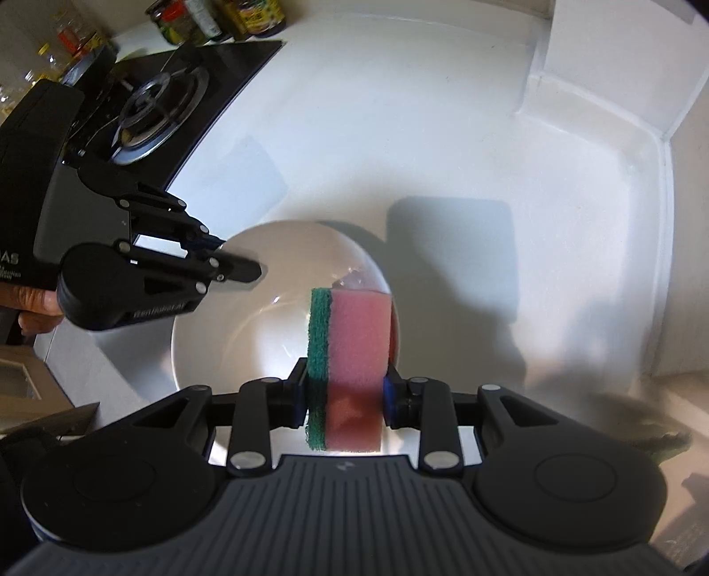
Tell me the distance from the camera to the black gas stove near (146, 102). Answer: 0.366 m
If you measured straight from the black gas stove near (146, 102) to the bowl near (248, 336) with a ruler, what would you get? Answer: 0.409 m
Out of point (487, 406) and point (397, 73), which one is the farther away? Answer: point (397, 73)
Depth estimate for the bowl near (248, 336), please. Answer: 0.221 m
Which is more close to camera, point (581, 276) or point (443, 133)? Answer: point (581, 276)
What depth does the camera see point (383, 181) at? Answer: 0.279 m
